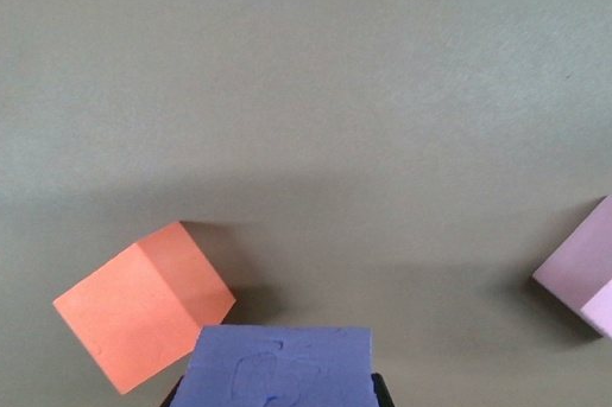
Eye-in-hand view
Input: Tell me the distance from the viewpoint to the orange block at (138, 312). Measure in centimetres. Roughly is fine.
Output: About 23 centimetres
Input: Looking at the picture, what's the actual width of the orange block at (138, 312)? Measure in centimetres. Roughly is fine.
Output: About 8 centimetres
